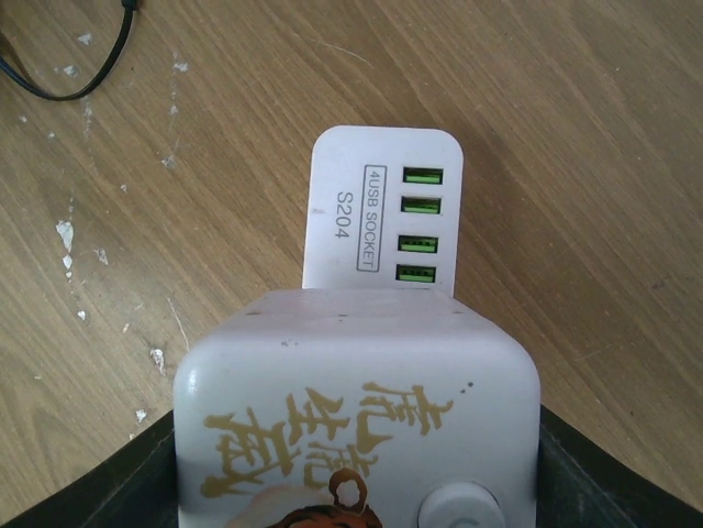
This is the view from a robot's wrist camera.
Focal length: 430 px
Measured in 3D, the distance from the point at (167, 23) to the point at (112, 343) is 135 millimetres.
The range from the camera to the point at (498, 229) is 161 millimetres.
Measured from the camera, the point at (42, 240) is 183 millimetres away.
Judging by eye, the point at (337, 441) is 63 millimetres from the camera.
The point at (281, 463) is at a depth of 63 millimetres.
The depth of the point at (112, 343) is 179 millimetres.
From the point at (281, 463) to the point at (498, 229) it is 125 millimetres.
The 3D distance between the point at (42, 240) and the point at (244, 125) comes to 101 millimetres.
